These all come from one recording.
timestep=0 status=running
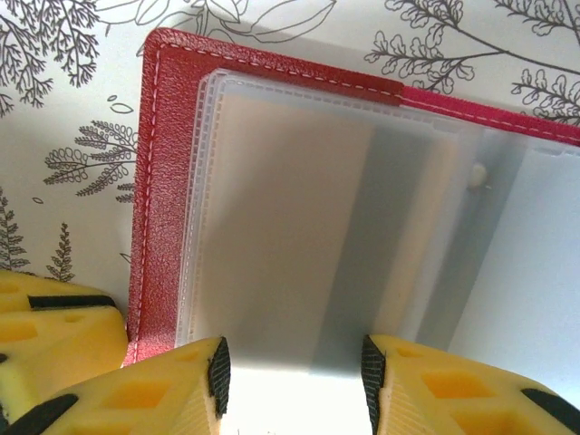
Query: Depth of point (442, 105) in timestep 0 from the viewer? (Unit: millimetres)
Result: 80 mm
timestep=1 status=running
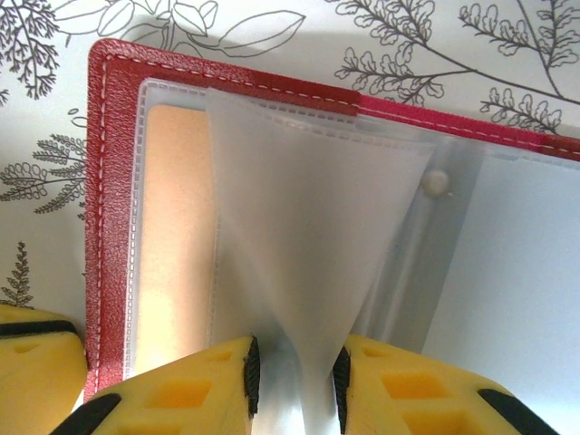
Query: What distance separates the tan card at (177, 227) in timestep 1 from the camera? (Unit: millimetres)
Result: 88 mm
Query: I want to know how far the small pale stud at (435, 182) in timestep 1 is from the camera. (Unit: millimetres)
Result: 82 mm
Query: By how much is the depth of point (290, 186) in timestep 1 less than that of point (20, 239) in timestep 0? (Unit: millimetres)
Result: 26 mm
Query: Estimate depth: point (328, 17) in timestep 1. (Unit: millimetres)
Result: 79 mm
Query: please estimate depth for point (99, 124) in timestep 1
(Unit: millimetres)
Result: 84 mm
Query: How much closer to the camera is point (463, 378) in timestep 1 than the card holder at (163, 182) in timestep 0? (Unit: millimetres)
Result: 22 mm
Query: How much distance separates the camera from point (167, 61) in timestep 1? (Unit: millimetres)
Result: 80 mm
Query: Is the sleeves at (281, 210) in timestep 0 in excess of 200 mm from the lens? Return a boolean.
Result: false
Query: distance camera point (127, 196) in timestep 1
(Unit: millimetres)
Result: 87 mm
